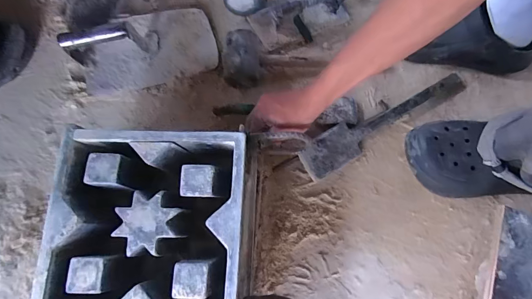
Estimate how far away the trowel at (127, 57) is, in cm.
52.6
